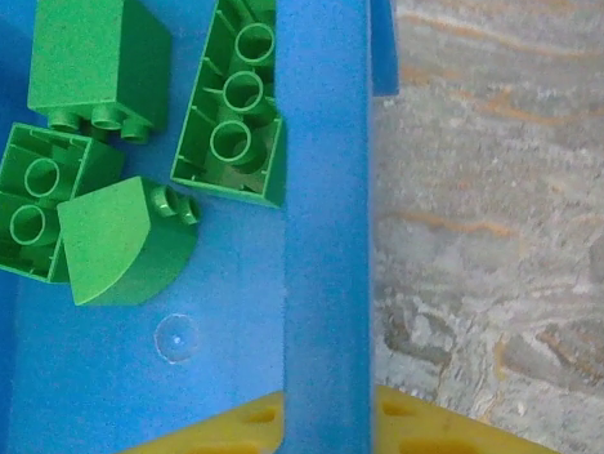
- planar gripper move to the green lego @ <99, 66>: left 6.8 cm, up 5.0 cm
- the green brick @ <129, 232> fingertip range: 8.2 cm
- tool tip to the green lego @ <99, 66> along axis: 8.7 cm
